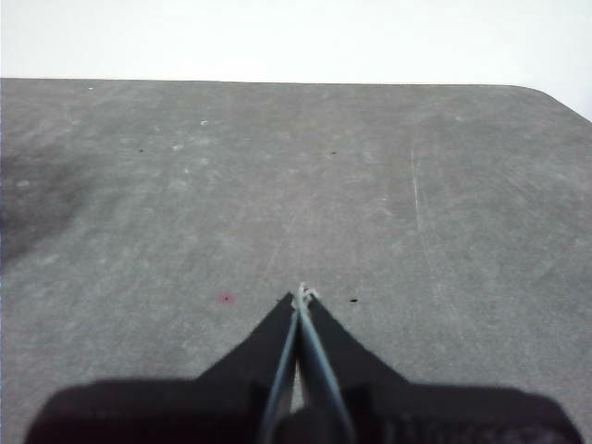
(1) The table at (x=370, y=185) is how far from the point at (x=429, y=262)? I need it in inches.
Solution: 5.0
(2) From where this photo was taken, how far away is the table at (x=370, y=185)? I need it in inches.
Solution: 17.1
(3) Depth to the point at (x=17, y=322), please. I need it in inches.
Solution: 10.8
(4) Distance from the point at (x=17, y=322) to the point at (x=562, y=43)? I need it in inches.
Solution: 32.3
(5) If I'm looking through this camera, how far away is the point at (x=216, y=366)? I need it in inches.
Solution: 3.3
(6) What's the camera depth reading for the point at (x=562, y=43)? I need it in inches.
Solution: 26.9
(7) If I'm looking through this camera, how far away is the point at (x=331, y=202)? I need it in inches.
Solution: 16.0
